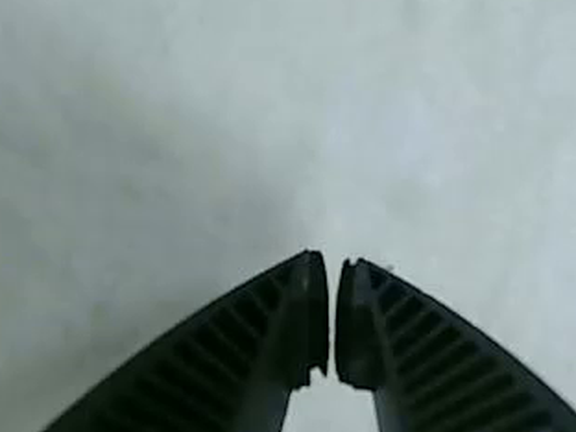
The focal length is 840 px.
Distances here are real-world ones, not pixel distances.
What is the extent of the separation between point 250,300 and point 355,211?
32mm

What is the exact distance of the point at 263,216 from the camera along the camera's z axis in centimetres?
13.7

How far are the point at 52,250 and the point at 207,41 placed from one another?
0.039m

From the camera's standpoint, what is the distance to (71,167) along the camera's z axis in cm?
12.8

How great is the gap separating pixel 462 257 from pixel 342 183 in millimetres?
27

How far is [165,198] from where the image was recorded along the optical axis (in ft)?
0.433

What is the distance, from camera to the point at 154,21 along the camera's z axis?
12.8 centimetres

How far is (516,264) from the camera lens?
0.150 metres

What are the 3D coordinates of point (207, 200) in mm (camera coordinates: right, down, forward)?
(-13, -3, 134)

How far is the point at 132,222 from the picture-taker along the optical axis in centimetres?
13.2

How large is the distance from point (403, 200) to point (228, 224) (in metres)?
0.030

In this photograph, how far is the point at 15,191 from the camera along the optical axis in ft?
0.416

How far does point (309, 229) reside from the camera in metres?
0.139

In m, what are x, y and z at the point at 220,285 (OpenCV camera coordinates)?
(-0.011, 0.011, 0.136)

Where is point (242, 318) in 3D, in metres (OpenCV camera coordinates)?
(-0.006, 0.013, 0.113)

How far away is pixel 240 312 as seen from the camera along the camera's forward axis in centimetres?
11.5
